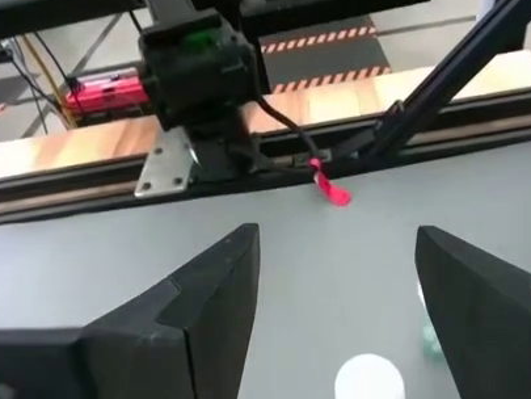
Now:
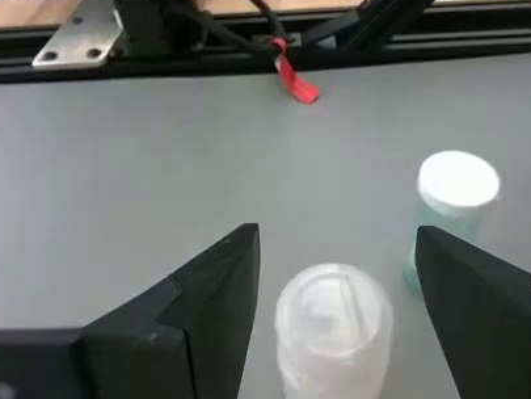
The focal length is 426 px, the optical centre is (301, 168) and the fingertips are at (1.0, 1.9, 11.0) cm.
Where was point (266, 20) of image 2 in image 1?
[302, 139]
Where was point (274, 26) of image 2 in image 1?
[309, 146]
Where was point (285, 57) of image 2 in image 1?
[320, 171]
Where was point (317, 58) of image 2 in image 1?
[347, 167]
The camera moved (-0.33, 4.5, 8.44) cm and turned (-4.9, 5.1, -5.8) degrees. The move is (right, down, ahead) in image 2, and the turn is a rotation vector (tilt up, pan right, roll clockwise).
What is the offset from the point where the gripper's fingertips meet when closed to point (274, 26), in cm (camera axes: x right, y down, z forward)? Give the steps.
In image 1: (309, 146)
Lens distortion: small
With the camera's turn undone = (309, 146) rotated by (4.9, -5.1, 5.8) degrees = (275, 108)
Disparity in y = 108 − 26 = 82 px
Pixels from centre = 108 − 168 = -60 px
Depth = (focal length × move down − pixels from centre × move ahead) ÷ disparity = (426 × 4.5 − (-60) × 8.44) ÷ 82 = (1917 − (-506.4)) ÷ 82 = 2423.4 ÷ 82 = 29.6 cm
Right of the camera = (x − centre x) × depth ÷ focal length = (274 − 301) × 29.6 ÷ 426 = -1.9 cm
Down from the camera = (y − centre y) × depth ÷ focal length = (26 − 168) × 29.6 ÷ 426 = -9.9 cm
Offset = (right, down, depth) − fingertips = (-1.9, -9.9, 29.6) − (1.0, 1.9, 11.0) = (-2.9, -11.8, 18.6) cm
Would closing now pinch that exact spot? no
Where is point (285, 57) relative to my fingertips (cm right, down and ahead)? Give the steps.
In image 1: (320, 171)
Lens distortion: small
With the camera's turn undone = (320, 171) rotated by (4.9, -5.1, 5.8) degrees = (284, 135)
Disparity in y = 135 − 57 = 78 px
Pixels from centre = 135 − 168 = -33 px
Depth = (focal length × move down − pixels from centre × move ahead) ÷ disparity = (426 × 4.5 − (-33) × 8.44) ÷ 78 = (1917 − (-278.52)) ÷ 78 = 2195.52 ÷ 78 = 28.1 cm
Right of the camera = (x − centre x) × depth ÷ focal length = (285 − 301) × 28.1 ÷ 426 = -1.1 cm
Down from the camera = (y − centre y) × depth ÷ focal length = (57 − 168) × 28.1 ÷ 426 = -7.3 cm
Offset = (right, down, depth) − fingertips = (-1.1, -7.3, 28.1) − (1.0, 1.9, 11.0) = (-2.1, -9.2, 17.1) cm
Would closing now pinch that exact spot? no
